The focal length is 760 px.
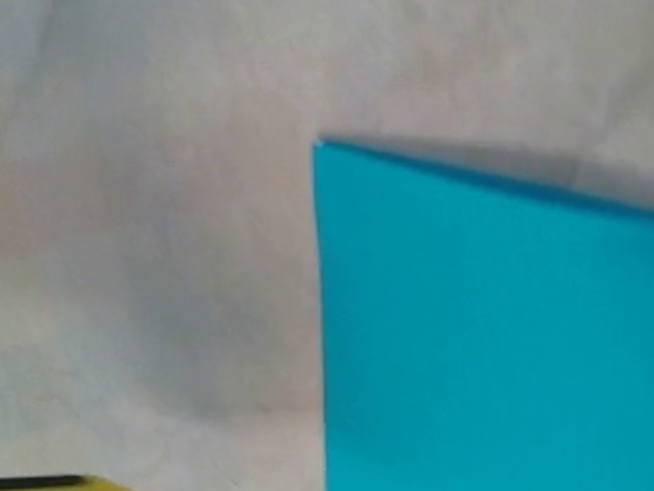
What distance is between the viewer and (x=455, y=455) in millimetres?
174

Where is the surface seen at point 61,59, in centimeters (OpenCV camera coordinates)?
(-9.1, -6.4, 27.3)

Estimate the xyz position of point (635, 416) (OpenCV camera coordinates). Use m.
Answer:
(0.057, 0.032, 0.136)

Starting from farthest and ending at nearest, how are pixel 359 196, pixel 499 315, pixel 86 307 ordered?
pixel 86 307
pixel 359 196
pixel 499 315

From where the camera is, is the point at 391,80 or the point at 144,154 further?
the point at 144,154

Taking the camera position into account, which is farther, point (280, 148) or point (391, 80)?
point (280, 148)

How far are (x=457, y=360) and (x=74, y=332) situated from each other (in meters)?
0.206

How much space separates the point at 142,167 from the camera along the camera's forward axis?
0.818ft

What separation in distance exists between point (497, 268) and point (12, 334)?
0.983 ft

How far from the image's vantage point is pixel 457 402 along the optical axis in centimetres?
17.0

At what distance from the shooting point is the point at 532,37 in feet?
0.443

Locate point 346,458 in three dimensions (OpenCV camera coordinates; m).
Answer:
(0.006, 0.058, 0.206)

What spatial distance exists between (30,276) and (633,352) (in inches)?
11.10

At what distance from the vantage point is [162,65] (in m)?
0.227

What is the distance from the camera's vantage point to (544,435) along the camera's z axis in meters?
0.153

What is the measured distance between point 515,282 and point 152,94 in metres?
0.134

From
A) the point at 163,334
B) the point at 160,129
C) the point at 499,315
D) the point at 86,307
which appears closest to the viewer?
the point at 499,315

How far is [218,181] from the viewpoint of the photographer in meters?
0.219

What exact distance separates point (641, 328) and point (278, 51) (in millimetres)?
107

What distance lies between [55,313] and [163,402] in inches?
3.31

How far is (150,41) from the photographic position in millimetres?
229

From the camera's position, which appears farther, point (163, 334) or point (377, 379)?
point (163, 334)

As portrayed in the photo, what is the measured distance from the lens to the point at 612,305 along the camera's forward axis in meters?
0.135
